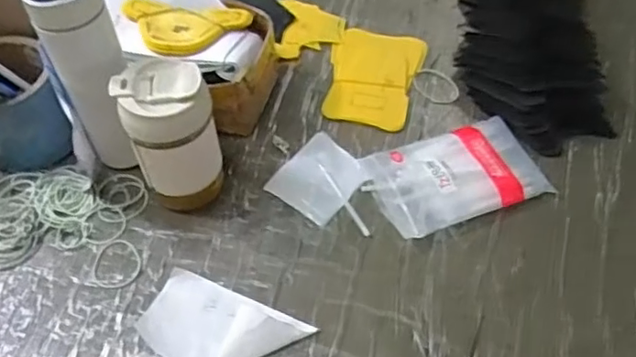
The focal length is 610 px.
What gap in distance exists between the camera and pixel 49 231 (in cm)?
62.2

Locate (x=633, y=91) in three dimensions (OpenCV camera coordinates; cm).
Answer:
(37.2, -10.2, 71.4)

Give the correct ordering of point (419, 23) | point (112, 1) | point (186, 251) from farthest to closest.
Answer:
1. point (419, 23)
2. point (112, 1)
3. point (186, 251)

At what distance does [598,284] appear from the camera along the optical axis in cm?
57.9

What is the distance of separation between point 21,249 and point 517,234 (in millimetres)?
502

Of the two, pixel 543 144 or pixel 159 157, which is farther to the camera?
pixel 543 144

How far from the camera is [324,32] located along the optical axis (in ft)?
2.580

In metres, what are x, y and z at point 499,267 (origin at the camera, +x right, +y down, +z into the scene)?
(0.179, 0.088, 0.596)

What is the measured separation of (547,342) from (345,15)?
486 mm

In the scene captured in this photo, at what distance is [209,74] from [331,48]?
0.660 ft

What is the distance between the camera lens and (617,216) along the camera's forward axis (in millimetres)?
624

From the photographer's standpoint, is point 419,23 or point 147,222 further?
point 419,23

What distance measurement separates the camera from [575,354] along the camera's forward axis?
543 millimetres

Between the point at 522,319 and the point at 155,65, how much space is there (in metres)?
0.412

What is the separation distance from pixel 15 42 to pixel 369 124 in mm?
393

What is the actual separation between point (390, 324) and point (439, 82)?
31.6 centimetres

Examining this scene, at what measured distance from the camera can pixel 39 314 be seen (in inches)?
22.55

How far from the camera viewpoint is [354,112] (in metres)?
0.710

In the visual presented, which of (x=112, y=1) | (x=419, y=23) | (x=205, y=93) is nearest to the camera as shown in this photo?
(x=205, y=93)

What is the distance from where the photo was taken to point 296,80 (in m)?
0.743

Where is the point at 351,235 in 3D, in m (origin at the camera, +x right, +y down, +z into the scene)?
(0.034, 0.058, 0.619)

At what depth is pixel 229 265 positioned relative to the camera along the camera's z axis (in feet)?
1.972

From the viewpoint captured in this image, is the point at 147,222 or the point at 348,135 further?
the point at 348,135
